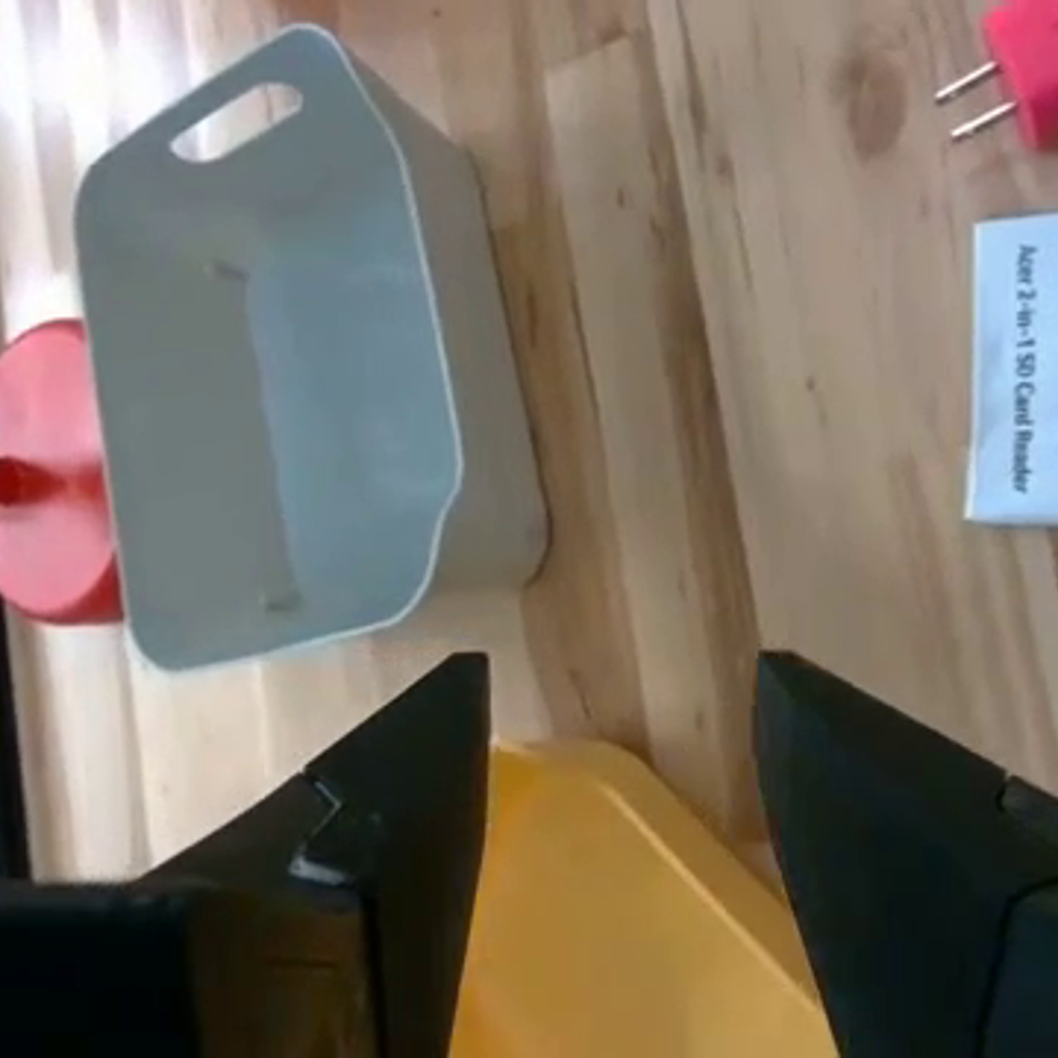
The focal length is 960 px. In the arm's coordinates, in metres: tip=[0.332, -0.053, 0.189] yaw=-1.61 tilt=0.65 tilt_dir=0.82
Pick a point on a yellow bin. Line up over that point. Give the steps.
Yellow bin: pixel (636, 944)
Going straight down, the gripper lands at: (932, 634)
Error right in the picture ≈ -0.098 m
Error up in the picture ≈ -0.108 m
Picture right, in the arm's axes = (cos(yaw), sin(yaw)) = (cos(-1.61), sin(-1.61)) = (-0.039, -0.999)
Picture up, in the arm's axes = (-sin(yaw), cos(yaw)) = (0.999, -0.039)
Move = error right · picture right + error up · picture up = -0.098 · (-0.039, -0.999) + (-0.108) · (0.999, -0.039) = (-0.104, 0.102) m
Goal = tip + move = (0.332, -0.053) + (-0.104, 0.102) = (0.228, 0.049) m
Length of the move = √((-0.104)² + 0.102²) = 0.146 m
Already lined up (within 0.02 m)? 0.146 ≥ 0.02, so no
